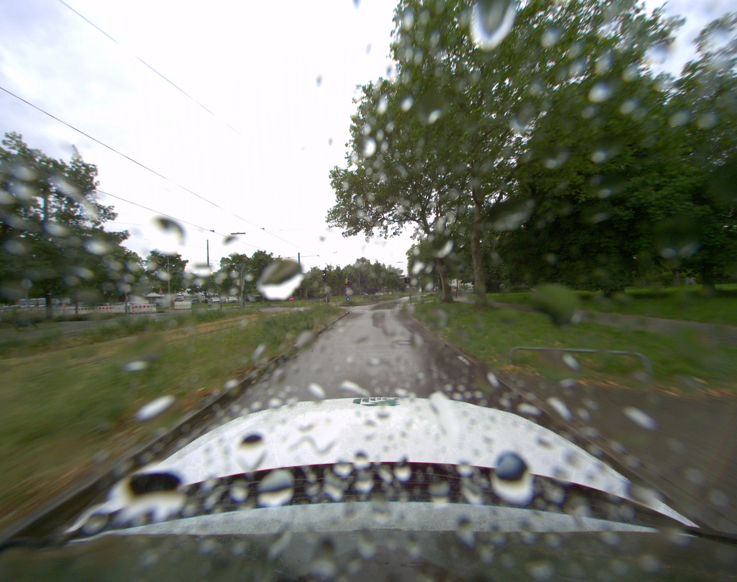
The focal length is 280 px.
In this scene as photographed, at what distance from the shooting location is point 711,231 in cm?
1549

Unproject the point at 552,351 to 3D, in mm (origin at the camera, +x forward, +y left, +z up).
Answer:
(5725, -3770, -1234)

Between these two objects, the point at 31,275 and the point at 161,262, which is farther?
the point at 161,262

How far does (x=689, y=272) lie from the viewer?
58.3 ft

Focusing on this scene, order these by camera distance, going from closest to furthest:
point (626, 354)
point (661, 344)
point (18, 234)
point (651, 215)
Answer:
point (626, 354)
point (661, 344)
point (651, 215)
point (18, 234)

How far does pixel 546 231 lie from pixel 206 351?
21165 mm

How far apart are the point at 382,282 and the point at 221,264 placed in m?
28.2

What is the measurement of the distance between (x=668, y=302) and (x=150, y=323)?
83.1 ft

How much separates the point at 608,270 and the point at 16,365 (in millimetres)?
25074

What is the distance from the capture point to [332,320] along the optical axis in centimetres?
1455

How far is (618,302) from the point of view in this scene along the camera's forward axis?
14.3m

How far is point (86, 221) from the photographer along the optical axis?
77.6 feet

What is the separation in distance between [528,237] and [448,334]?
1545 centimetres

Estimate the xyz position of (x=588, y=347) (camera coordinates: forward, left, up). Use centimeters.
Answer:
(588, -464, -117)

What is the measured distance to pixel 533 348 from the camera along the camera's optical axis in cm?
529

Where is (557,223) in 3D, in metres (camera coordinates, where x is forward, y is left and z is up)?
(19.70, -13.35, 4.74)

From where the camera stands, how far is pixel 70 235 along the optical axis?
18839 mm

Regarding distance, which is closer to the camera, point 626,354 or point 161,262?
point 626,354

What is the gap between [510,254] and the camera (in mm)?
21193

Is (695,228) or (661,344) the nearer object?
(661,344)

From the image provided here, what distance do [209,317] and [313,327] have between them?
12392mm

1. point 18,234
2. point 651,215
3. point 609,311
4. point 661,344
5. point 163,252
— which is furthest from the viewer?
point 163,252

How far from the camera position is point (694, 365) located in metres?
4.07
